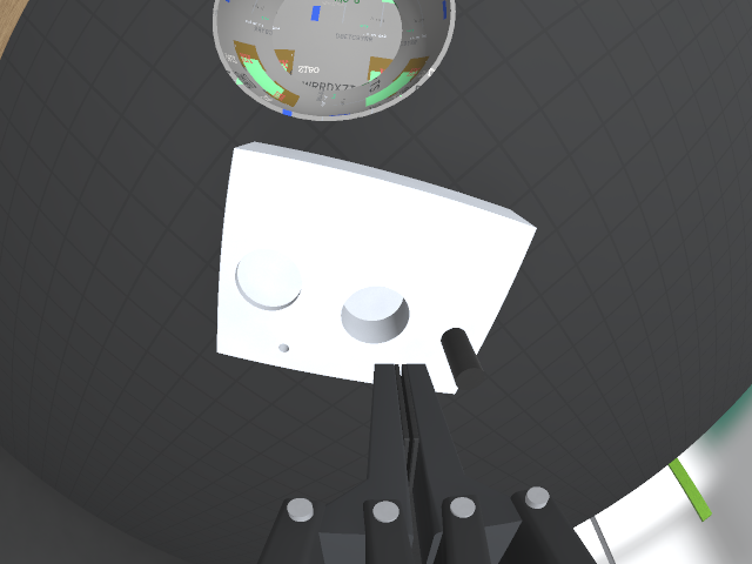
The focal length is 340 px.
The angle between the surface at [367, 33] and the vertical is 90 degrees.
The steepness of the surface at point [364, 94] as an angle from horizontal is 61 degrees.
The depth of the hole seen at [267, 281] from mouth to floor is 0.4 cm.
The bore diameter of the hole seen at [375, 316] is 3.9 cm.
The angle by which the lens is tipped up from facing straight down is 28 degrees.
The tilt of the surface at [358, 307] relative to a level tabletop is 0 degrees.
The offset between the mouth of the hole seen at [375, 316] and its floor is 2.4 cm.
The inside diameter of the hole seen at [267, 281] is 3.8 cm.
